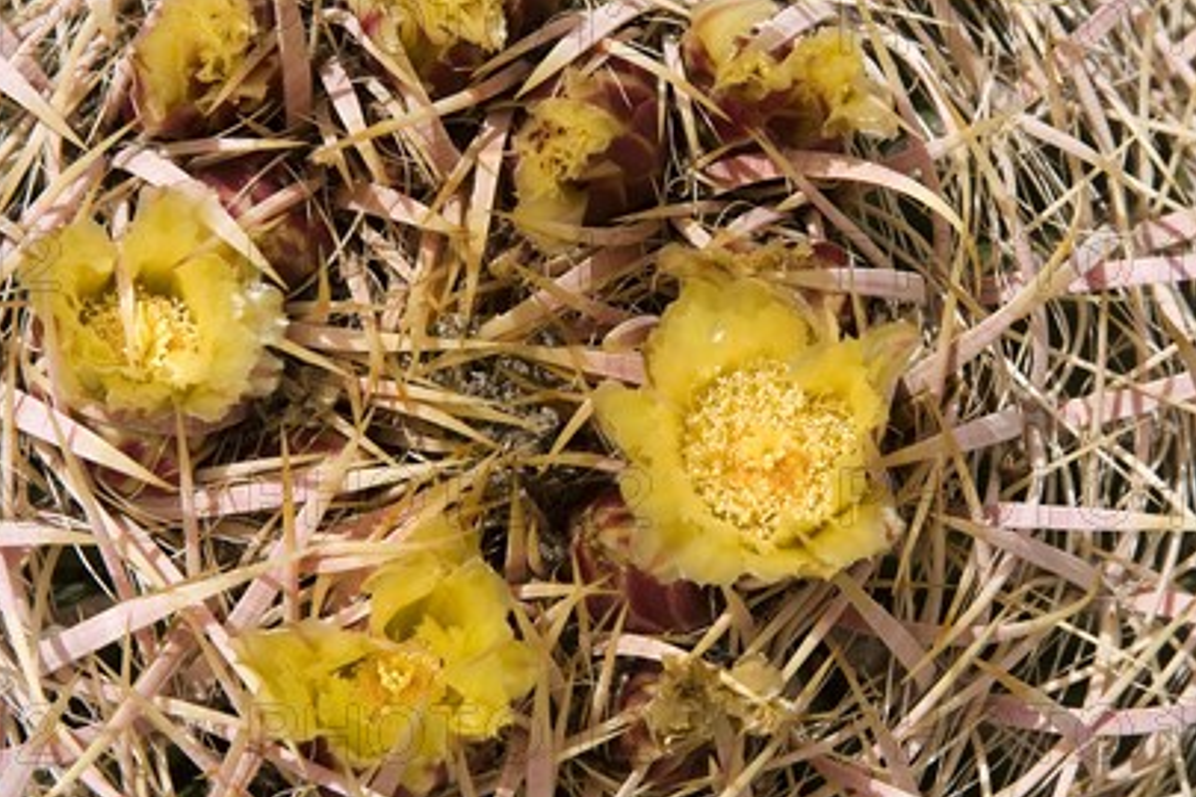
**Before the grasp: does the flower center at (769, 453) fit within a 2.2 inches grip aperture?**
Yes.

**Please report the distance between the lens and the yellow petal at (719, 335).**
I'd say 17.9 inches.

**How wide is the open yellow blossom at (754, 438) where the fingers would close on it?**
1.6 inches wide.

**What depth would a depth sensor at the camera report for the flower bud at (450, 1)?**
Looks like 17.7 inches.

